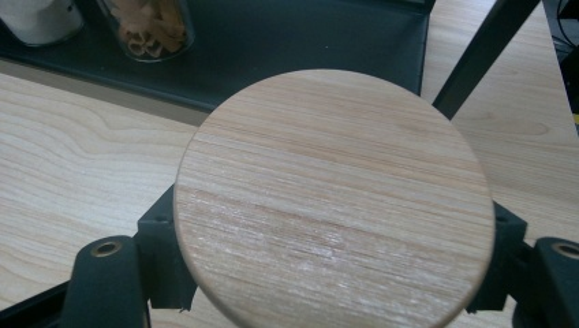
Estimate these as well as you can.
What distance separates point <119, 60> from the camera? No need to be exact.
Roughly 25 centimeters.
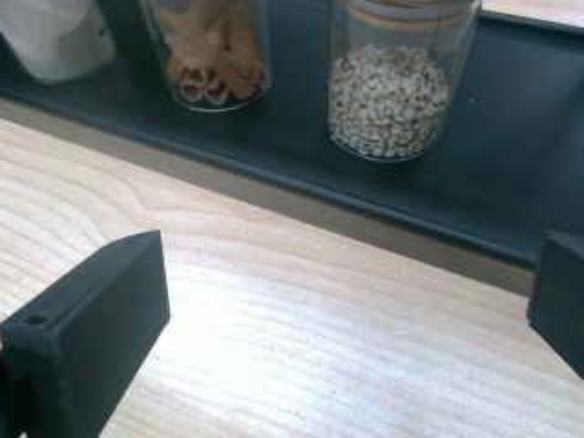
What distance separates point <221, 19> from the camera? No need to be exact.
Roughly 19 centimeters.
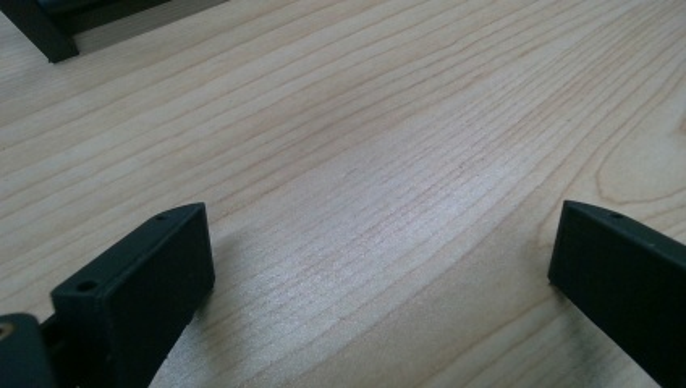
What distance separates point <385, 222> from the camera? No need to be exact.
Roughly 9 centimeters.
